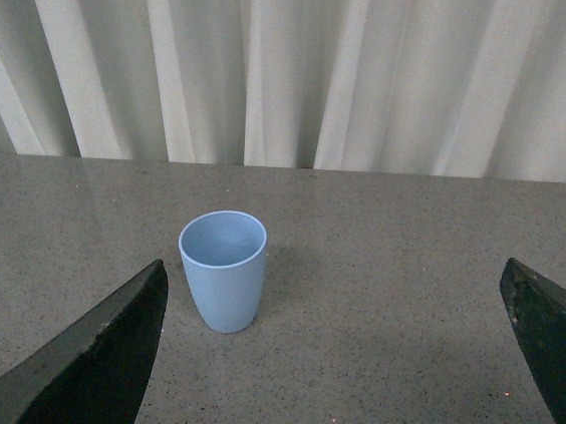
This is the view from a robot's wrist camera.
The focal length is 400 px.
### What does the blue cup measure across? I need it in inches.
Probably around 2.8 inches.

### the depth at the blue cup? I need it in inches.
Approximately 13.0 inches.

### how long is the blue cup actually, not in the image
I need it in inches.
4.7 inches end to end.

